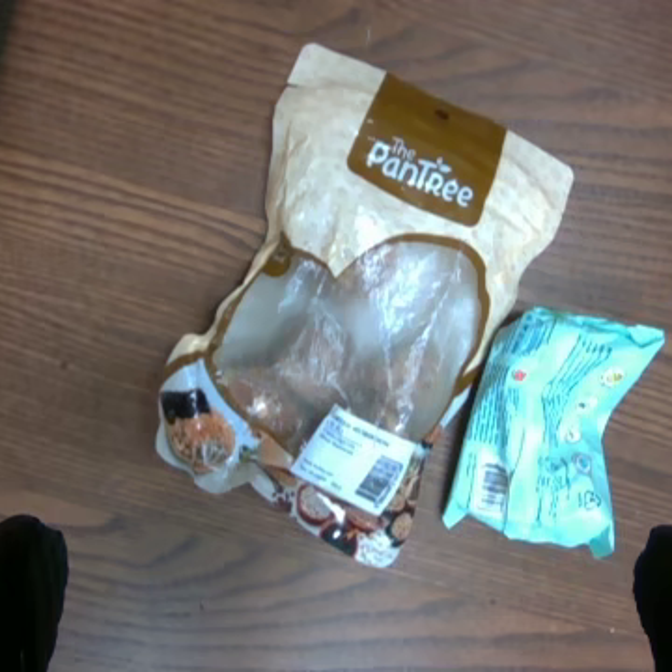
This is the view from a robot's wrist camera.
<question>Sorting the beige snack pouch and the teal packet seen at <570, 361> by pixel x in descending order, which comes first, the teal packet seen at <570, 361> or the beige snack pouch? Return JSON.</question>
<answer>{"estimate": "the teal packet"}</answer>
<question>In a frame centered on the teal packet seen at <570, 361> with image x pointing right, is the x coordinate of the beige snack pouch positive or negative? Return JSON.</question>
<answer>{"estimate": "negative"}</answer>
